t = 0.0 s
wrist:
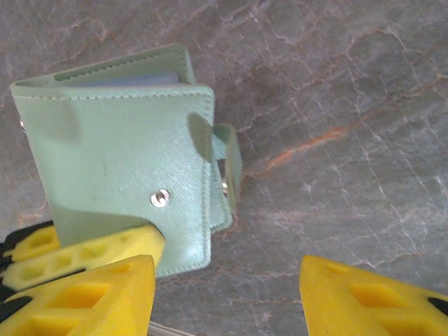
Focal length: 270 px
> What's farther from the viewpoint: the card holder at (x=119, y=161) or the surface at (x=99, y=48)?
The surface at (x=99, y=48).
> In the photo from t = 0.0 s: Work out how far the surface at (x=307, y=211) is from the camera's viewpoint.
~180 mm.
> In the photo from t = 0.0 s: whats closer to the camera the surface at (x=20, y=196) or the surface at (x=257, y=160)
The surface at (x=257, y=160).
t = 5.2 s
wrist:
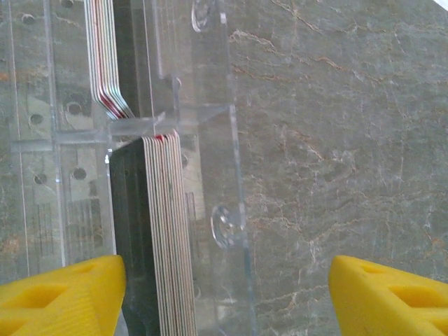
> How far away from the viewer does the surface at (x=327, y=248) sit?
~235 mm.
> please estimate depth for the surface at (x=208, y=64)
~208 mm.
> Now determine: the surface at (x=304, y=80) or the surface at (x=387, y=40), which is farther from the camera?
The surface at (x=387, y=40).
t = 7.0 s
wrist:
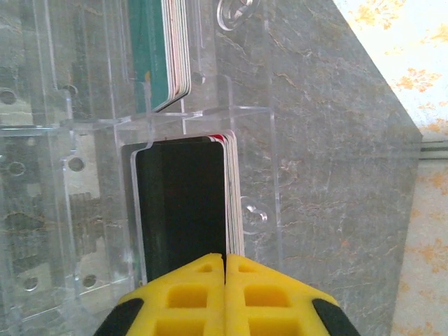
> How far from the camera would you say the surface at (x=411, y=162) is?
~488 mm.
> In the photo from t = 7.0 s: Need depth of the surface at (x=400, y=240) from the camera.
~461 mm.
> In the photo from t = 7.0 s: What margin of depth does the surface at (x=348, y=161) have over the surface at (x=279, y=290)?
~281 mm.
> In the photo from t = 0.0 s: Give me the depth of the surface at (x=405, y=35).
~131 mm.
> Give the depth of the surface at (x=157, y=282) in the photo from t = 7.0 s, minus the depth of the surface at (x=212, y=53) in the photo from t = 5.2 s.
-140 mm.
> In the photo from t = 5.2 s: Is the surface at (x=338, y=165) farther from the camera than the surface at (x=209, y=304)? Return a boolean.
True
